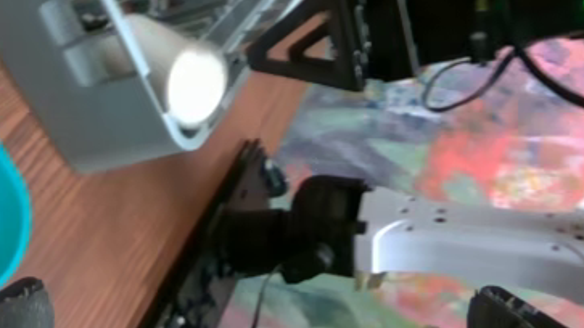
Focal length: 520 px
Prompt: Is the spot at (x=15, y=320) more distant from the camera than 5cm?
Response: Yes.

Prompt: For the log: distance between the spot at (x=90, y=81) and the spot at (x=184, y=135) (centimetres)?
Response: About 7cm, straight-line.

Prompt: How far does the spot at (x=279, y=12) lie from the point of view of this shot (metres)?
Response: I'd say 0.56m.

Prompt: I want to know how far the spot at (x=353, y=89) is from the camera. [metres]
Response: The spot at (x=353, y=89) sits about 0.30m away.

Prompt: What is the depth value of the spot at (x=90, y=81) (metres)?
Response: Close to 0.34m.

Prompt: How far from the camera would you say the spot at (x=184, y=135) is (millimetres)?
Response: Roughly 371mm.

